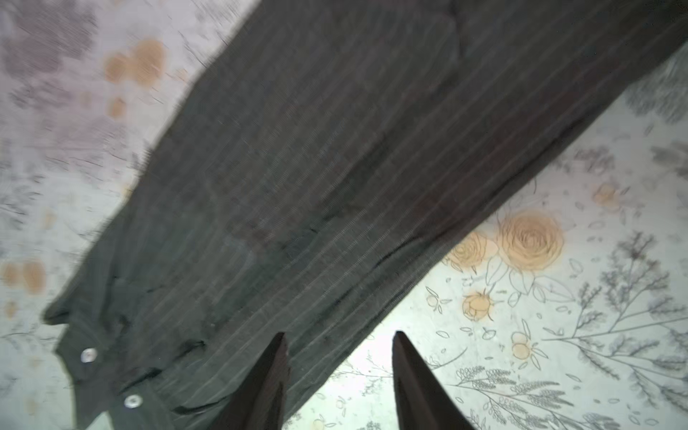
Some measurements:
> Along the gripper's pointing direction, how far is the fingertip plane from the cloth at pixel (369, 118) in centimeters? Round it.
13
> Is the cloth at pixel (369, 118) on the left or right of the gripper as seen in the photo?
right
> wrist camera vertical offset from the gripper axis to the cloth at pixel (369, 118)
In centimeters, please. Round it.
6 up
